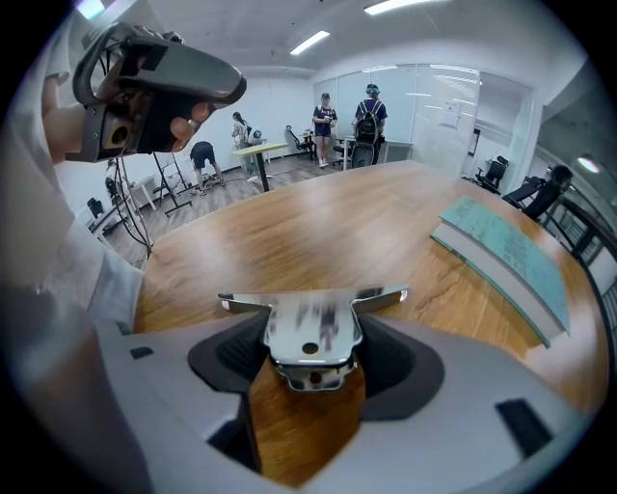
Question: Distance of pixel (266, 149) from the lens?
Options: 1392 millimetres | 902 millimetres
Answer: 1392 millimetres

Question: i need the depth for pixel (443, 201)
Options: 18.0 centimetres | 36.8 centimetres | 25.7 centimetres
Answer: 25.7 centimetres

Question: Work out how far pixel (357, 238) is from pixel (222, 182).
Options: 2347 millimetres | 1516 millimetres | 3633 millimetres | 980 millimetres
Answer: 3633 millimetres

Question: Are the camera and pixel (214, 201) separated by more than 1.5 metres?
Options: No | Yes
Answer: Yes

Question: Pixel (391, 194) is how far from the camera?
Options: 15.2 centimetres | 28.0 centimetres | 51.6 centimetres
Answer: 28.0 centimetres

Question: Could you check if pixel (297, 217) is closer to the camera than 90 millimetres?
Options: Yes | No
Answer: No

